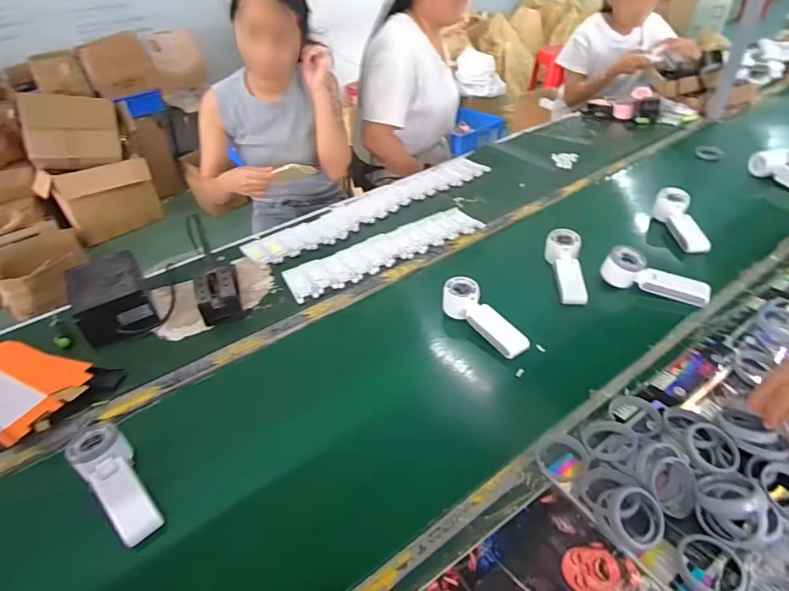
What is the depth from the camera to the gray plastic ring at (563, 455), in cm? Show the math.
Opposite edges: (536, 458), (590, 458)
Real size parallel to the image plane ~ 6.5 cm
Size in the image = 590 - 536 = 54 px
Focal length ~ 450 px
Depth = focal length * real size / size in the image = 450 * 6.5 / 54 = 54.2 cm
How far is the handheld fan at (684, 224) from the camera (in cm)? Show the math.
Opposite edges: (662, 188), (692, 254)
Real size parallel to the image plane ~ 14.6 cm
Size in the image = sqrt((692 - 662)**2 + (254 - 188)**2) = 72 px
Depth = focal length * real size / size in the image = 450 * 14.6 / 72 = 91.2 cm
